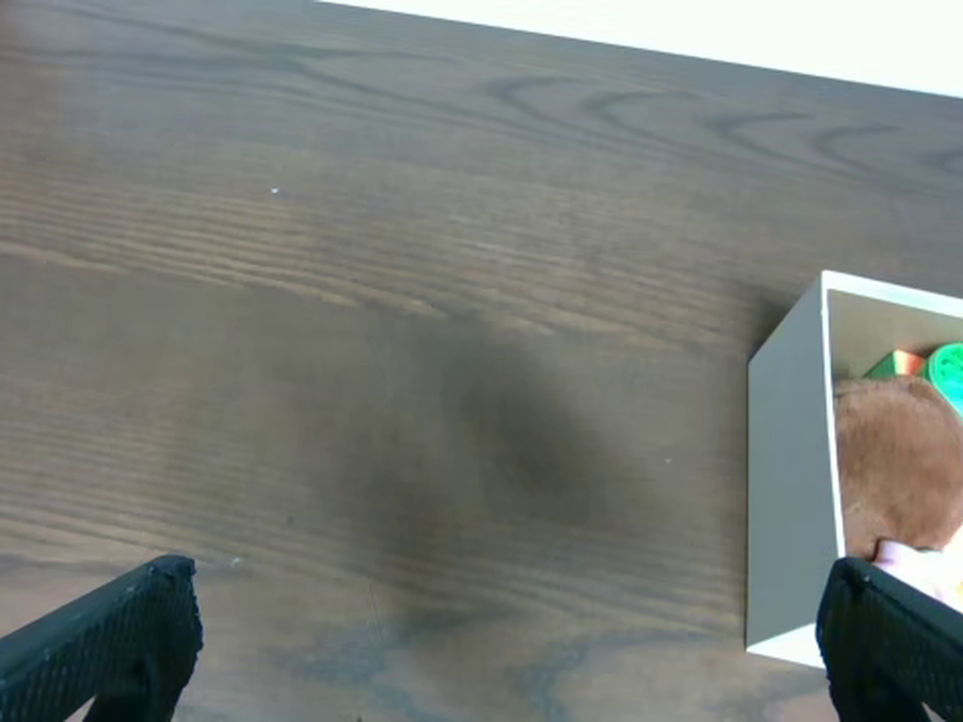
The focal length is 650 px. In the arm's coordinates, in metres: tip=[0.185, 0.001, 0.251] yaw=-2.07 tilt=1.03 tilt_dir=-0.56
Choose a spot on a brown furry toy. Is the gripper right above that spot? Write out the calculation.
Brown furry toy: at (907, 448)
Going straight down, the gripper lands at: (441, 720)
Offset right in the image ≈ 0.213 m
Offset up in the image ≈ 0.111 m
Image right, in the arm's axes = (cos(yaw), sin(yaw)) = (cos(-2.07), sin(-2.07)) = (-0.479, -0.878)
Image up, in the arm's axes = (-sin(yaw), cos(yaw)) = (0.878, -0.479)
Move = offset right × image right + offset up × image up = 0.213 × (-0.479, -0.878) + 0.111 × (0.878, -0.479) = (-0.005, -0.240) m
New position = tip + move = (0.185, 0.001) + (-0.005, -0.240) = (0.180, -0.239) m
Distance to move = √((-0.005)² + (-0.240)²) = 0.240 m
Lined up (within 0.02 m)? 0.240 ≥ 0.02, so no
